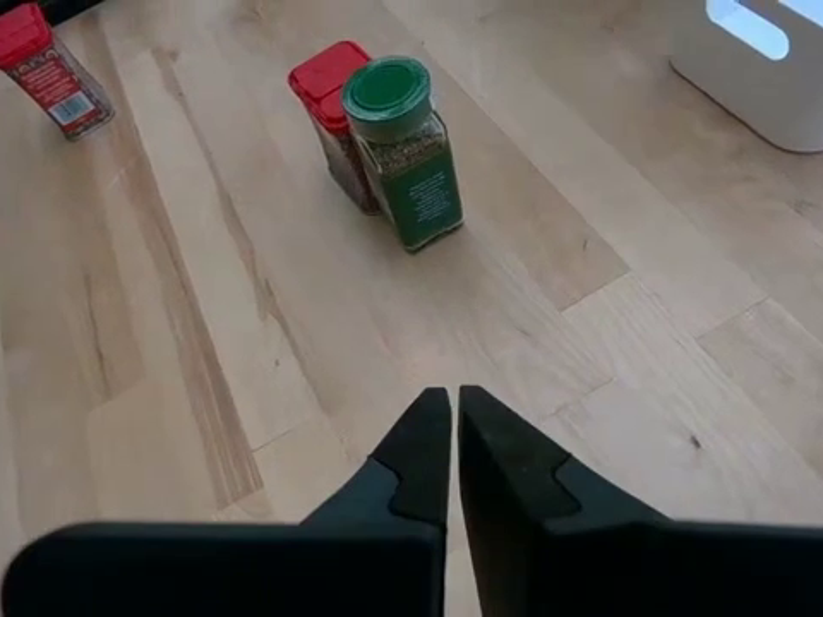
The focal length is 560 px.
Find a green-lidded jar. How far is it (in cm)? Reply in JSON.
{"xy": [400, 131], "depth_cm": 26.5}
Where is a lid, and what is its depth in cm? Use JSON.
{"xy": [319, 76], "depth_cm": 32.1}
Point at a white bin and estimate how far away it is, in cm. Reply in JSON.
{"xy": [815, 67], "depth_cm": 27.5}
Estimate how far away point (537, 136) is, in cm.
37.2
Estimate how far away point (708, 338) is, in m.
0.284
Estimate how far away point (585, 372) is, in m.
0.290
